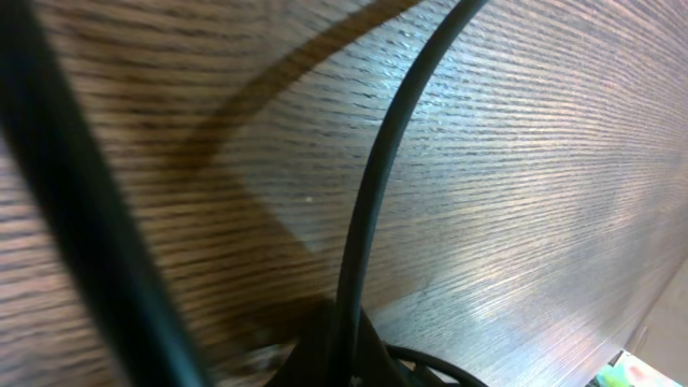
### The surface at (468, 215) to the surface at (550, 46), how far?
approx. 57 mm

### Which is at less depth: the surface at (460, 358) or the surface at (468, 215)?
the surface at (468, 215)

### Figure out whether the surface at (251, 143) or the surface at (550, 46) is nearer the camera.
the surface at (251, 143)

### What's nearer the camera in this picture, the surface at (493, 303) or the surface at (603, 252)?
the surface at (493, 303)

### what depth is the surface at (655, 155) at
approx. 221 mm

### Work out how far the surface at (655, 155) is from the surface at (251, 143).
approx. 268 mm

